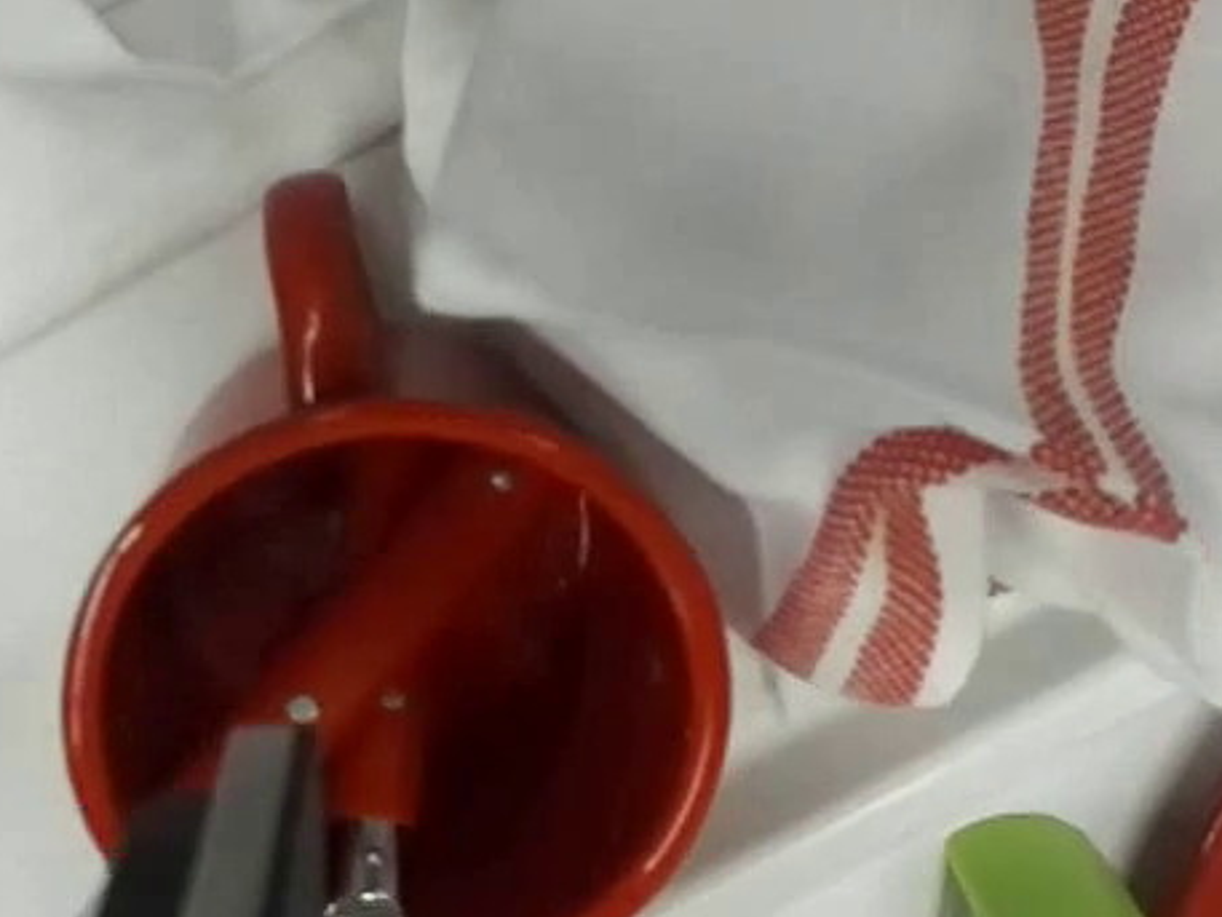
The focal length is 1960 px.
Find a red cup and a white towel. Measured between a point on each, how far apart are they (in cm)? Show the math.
Red cup: pixel (407, 565), depth ≈ 28.8 cm
White towel: pixel (977, 143), depth ≈ 24.1 cm
Gap across the image ≈ 8.8 cm
Depth gap = 28.8 − 24.1 = 4.7 cm
Straight-line distance = √(gap across the image² + depth gap²) = √(8.8² + 4.7²) = 10.0 cm
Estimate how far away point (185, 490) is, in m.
0.25
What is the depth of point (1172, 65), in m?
0.27
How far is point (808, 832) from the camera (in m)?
0.33
